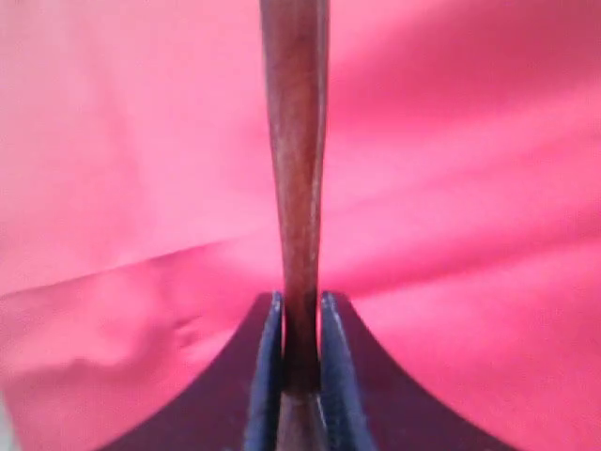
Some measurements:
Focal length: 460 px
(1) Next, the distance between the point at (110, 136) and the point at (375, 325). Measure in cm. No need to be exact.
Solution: 18 centimeters
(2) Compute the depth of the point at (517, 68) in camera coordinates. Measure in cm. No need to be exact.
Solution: 19 centimeters
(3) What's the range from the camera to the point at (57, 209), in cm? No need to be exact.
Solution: 28 centimeters
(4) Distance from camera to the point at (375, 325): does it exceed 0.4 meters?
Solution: no
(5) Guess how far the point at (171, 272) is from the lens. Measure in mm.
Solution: 259 millimeters
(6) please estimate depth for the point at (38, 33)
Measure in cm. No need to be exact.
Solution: 28 centimeters
